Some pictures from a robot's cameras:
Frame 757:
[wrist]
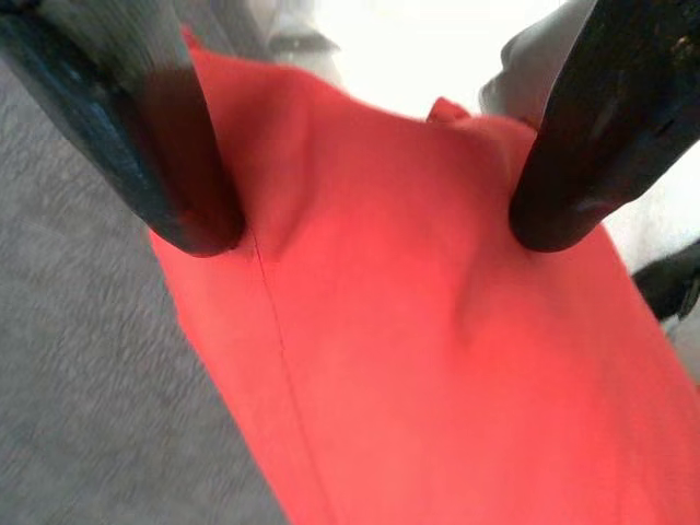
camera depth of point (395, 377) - 4 inches
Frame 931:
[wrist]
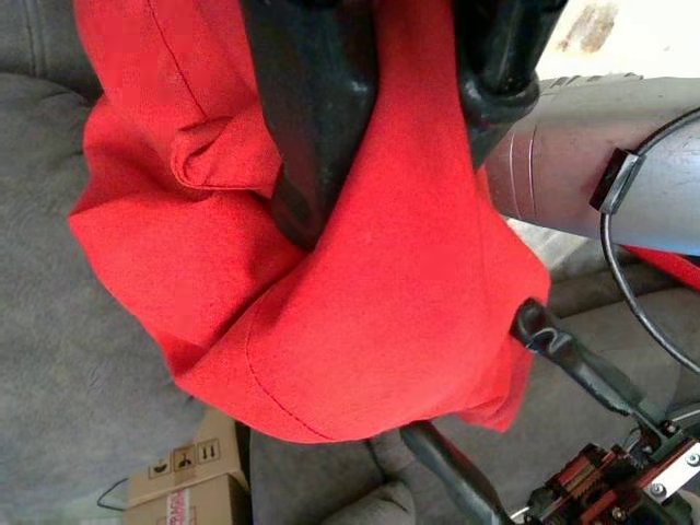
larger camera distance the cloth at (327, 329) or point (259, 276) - Point (259, 276)
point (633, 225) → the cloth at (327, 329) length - 10 inches
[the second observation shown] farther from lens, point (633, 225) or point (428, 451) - Point (633, 225)
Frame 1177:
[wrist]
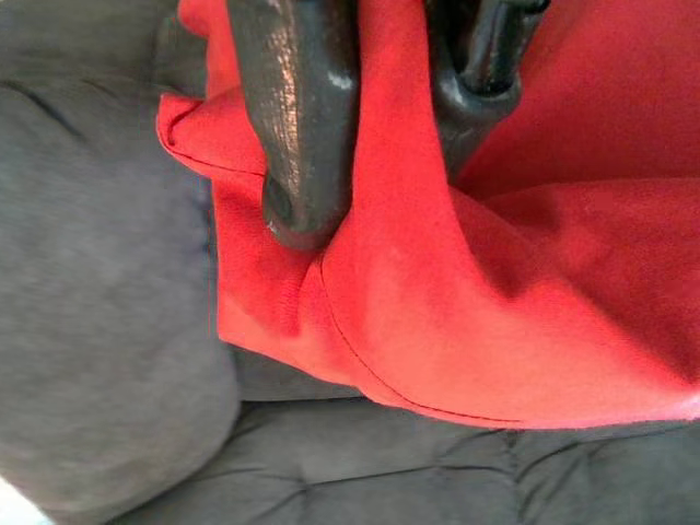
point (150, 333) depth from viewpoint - 15 inches
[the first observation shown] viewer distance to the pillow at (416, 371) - 4 inches
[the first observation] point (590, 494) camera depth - 4 inches
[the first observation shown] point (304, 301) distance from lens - 4 inches
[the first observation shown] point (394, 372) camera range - 4 inches
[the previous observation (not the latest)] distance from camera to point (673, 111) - 9 inches
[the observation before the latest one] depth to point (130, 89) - 4 inches
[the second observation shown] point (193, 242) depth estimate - 4 inches
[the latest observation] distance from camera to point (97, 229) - 12 inches
